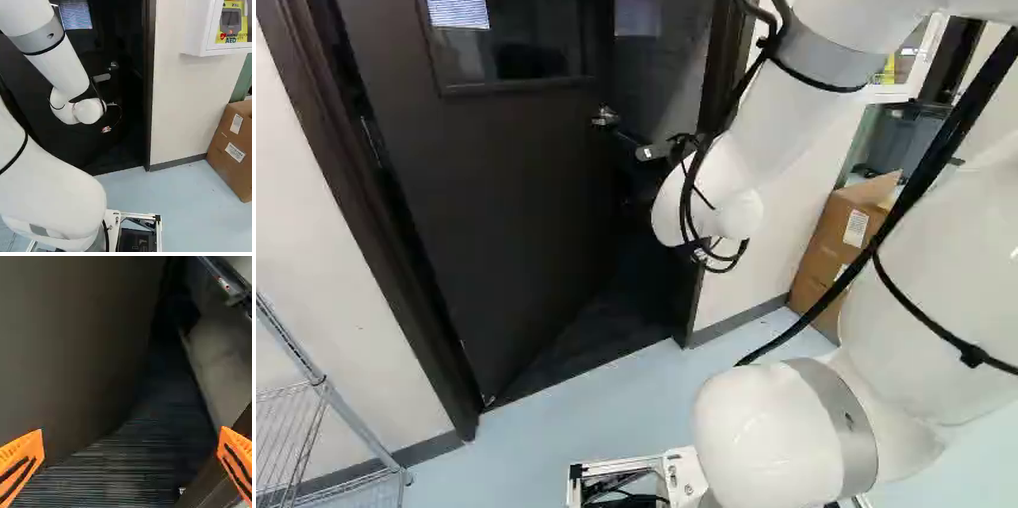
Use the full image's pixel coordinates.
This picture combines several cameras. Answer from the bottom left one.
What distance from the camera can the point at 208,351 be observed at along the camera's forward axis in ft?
5.004

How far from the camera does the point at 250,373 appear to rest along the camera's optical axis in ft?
3.686

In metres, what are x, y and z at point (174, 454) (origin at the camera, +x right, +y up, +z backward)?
(0.242, -0.365, -1.177)

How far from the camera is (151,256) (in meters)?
0.690

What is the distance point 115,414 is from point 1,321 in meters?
0.726

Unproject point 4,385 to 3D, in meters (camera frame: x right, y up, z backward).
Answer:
(-0.353, -0.011, -0.685)

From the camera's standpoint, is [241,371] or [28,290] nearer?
[28,290]

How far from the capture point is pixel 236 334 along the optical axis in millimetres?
1253

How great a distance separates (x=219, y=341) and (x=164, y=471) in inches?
32.69

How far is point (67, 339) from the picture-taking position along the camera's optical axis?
2.292 feet

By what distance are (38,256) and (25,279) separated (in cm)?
5.6

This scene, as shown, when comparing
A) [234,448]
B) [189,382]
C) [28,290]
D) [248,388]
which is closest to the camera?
[234,448]

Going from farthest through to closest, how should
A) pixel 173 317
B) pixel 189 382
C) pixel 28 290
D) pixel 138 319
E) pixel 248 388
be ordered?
pixel 173 317, pixel 189 382, pixel 248 388, pixel 138 319, pixel 28 290

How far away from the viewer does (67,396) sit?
2.841 feet

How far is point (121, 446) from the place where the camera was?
46.11 inches

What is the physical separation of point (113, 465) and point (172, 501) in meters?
0.302

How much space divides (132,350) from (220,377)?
2.232ft

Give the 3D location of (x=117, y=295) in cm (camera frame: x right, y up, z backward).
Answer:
(-2.7, 26.3, -70.9)

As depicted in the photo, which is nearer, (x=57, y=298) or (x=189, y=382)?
(x=57, y=298)

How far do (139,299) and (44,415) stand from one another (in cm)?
52.9

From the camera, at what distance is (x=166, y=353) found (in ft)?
5.723

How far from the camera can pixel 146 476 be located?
1.088 meters

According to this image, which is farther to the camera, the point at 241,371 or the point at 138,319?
the point at 241,371
